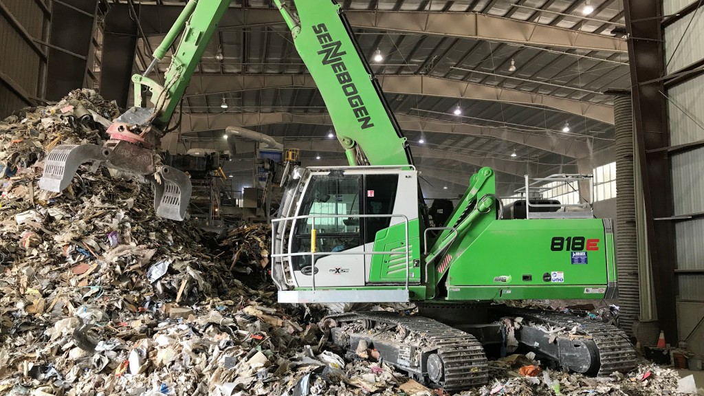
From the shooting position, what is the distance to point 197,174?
16.5m

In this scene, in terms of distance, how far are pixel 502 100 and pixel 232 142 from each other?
38.7 ft

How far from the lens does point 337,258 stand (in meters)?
6.47

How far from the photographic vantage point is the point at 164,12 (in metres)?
15.4

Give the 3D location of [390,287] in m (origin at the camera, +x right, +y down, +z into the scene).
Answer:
(0.50, 1.14, 6.46)

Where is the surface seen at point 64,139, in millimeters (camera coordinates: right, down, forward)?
(-5884, -1191, 10398)

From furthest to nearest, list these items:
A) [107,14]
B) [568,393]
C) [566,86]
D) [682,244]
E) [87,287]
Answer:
[566,86], [107,14], [682,244], [87,287], [568,393]

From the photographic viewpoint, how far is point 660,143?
1062 centimetres

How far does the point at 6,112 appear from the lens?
11.4 m

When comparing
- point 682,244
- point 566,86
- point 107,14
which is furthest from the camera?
point 566,86

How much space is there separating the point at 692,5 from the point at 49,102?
14.5 metres

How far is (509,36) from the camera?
1670cm

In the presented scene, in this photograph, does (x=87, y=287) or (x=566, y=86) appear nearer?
(x=87, y=287)

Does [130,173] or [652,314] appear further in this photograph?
[652,314]

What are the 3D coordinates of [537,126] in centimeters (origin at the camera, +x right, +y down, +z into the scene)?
(1012, -387, 2759)

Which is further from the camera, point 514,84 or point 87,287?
point 514,84

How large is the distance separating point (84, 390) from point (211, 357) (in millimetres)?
1388

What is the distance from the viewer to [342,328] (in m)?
7.98

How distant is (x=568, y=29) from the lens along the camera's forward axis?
1684 cm

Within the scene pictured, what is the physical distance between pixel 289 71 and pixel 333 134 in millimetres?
8909

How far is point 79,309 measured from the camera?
24.1 feet

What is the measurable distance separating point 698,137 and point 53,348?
11.6 metres

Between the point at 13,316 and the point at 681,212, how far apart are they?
11977 mm
